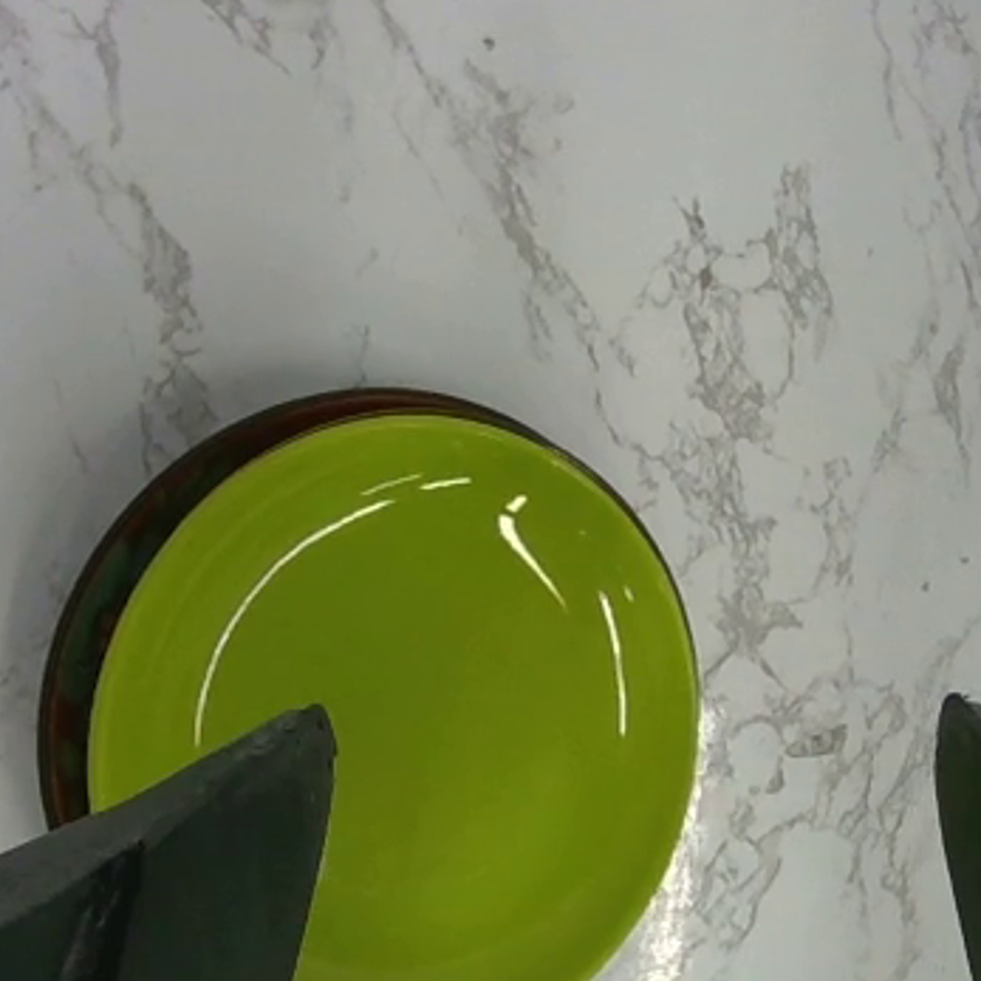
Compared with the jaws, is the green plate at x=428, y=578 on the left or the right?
left
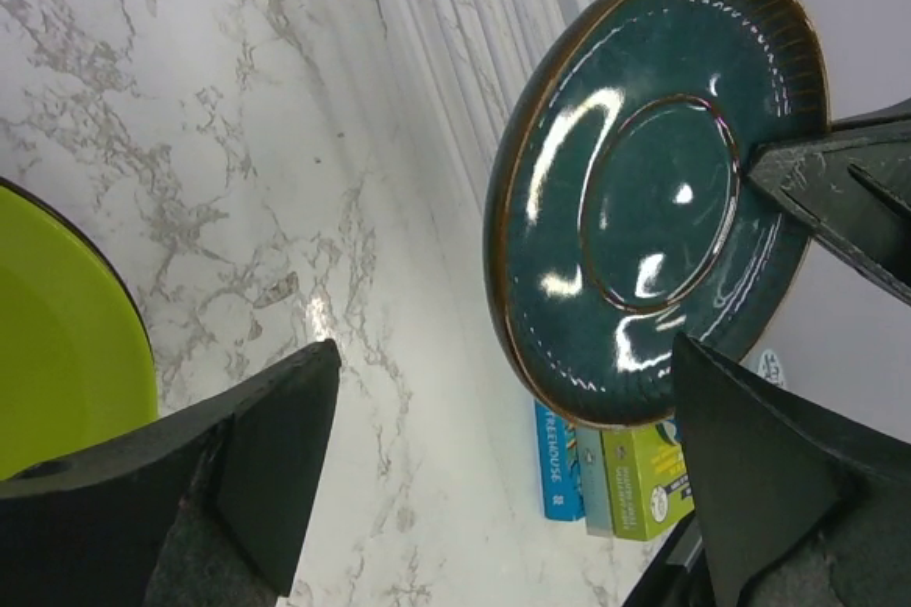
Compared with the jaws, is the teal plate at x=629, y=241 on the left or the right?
right
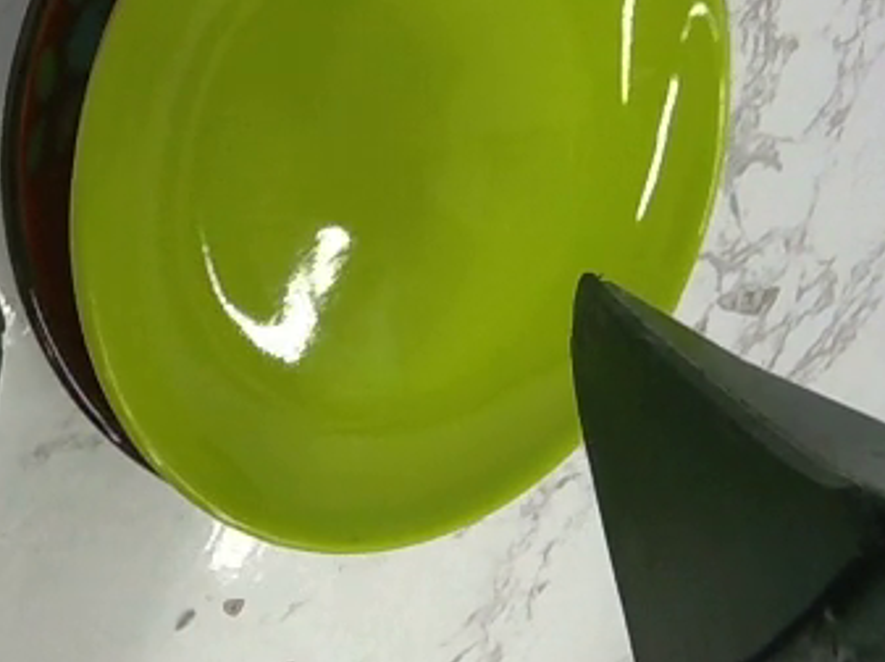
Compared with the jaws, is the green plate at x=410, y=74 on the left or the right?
right
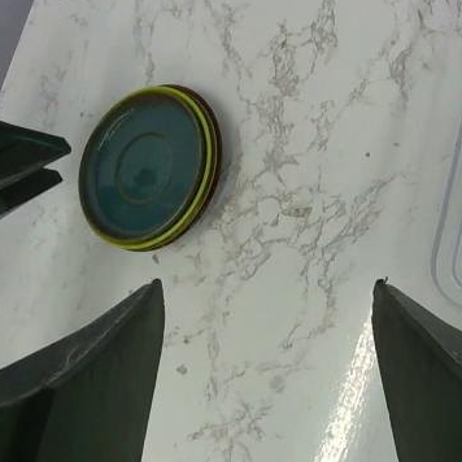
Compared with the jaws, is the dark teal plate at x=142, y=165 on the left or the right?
left
